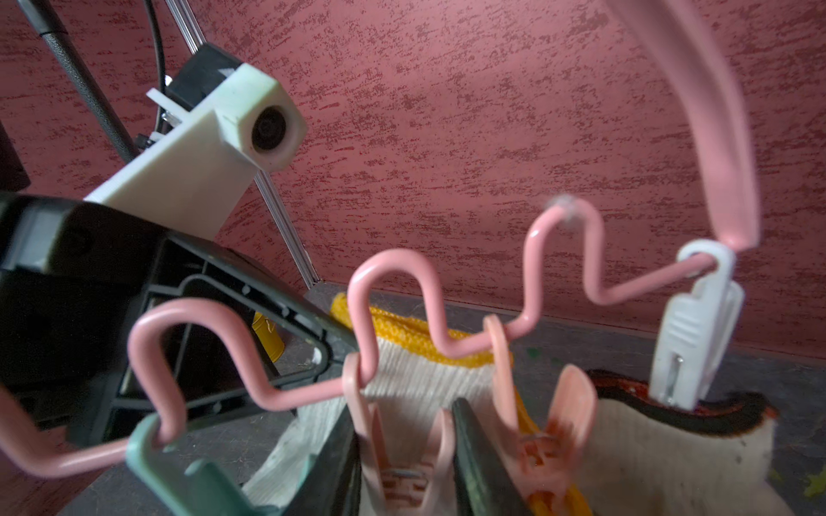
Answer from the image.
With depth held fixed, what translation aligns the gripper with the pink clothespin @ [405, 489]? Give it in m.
0.001 meters to the left, 0.006 meters down
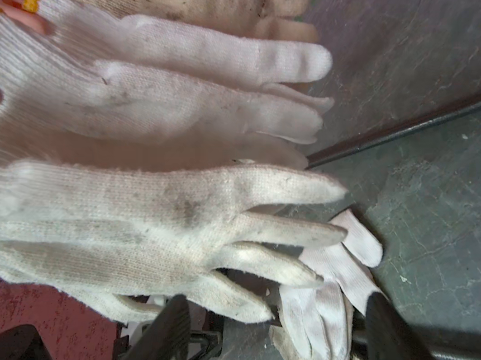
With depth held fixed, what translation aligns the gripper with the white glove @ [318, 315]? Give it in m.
0.044 meters to the right, 0.212 meters down
